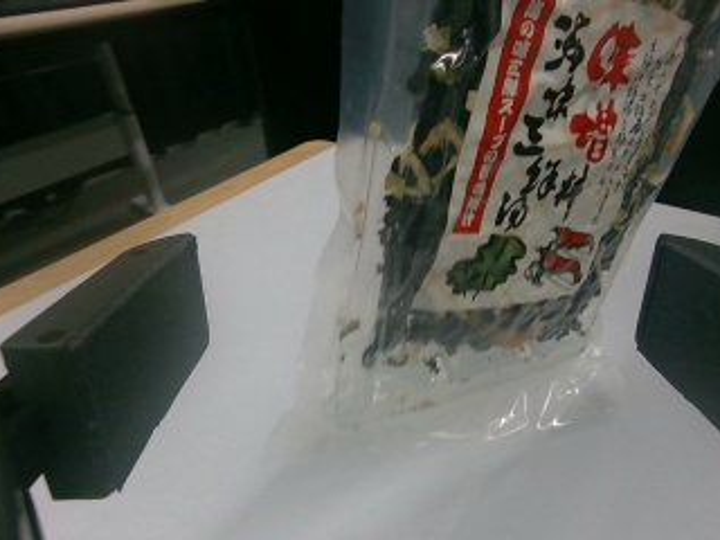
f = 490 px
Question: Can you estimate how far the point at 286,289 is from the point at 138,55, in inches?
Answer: 83 in.

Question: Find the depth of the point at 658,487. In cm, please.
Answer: 23 cm.

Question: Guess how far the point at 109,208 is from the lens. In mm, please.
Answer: 1950 mm.

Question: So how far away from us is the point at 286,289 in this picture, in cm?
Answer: 39 cm.

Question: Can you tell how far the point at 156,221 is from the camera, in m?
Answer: 0.50 m.

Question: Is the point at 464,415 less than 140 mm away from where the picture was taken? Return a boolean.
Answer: False

